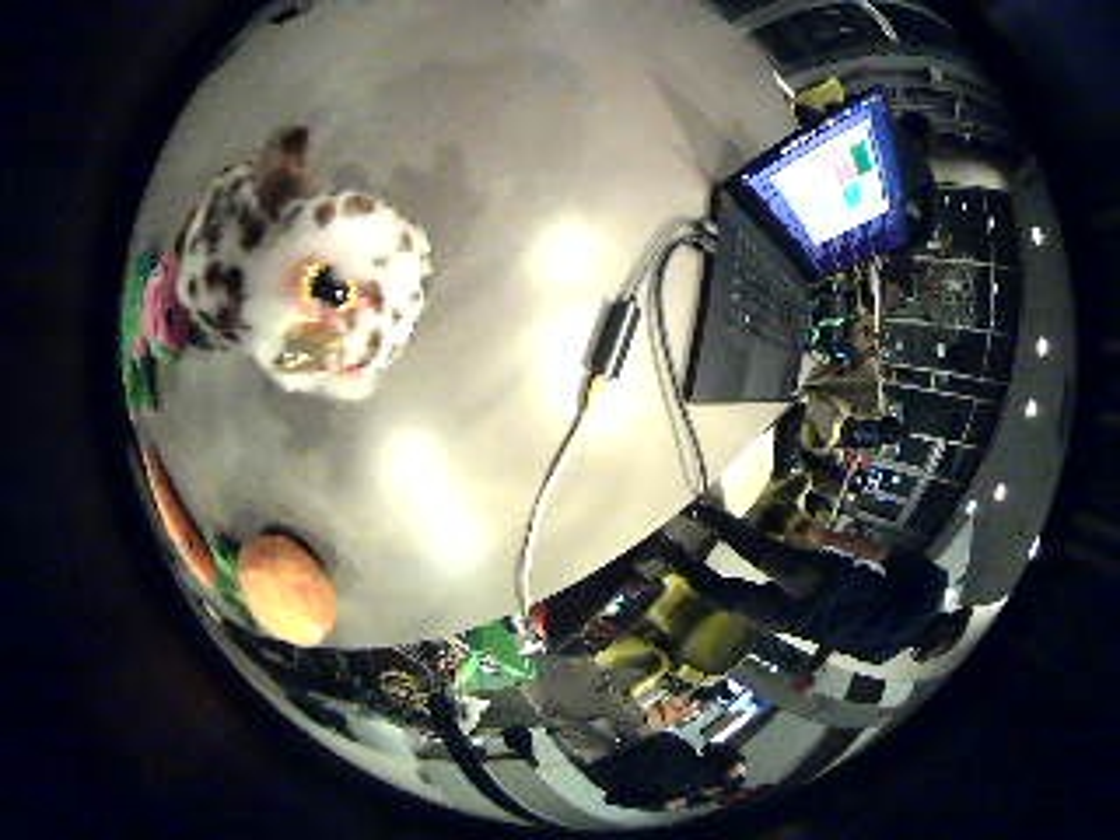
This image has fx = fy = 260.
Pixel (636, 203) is 0.0 in above the table.
